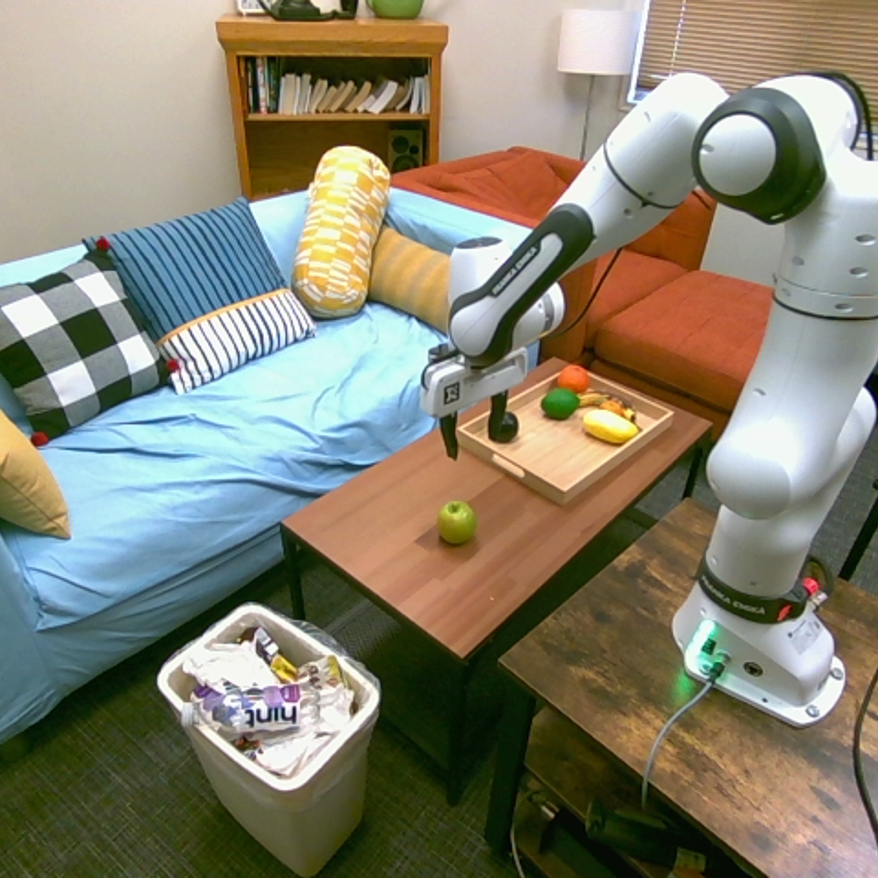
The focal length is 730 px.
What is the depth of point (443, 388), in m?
1.09
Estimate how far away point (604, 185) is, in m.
0.81
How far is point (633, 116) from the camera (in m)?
0.76
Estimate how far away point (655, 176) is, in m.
0.77
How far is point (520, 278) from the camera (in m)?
0.88
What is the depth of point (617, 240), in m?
0.84
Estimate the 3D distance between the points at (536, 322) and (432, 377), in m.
0.19
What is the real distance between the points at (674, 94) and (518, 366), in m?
0.52
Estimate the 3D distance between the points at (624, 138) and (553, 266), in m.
0.15
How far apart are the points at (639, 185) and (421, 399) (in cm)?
46.0
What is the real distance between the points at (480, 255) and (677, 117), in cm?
33.9
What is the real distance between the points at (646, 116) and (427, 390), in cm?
48.9
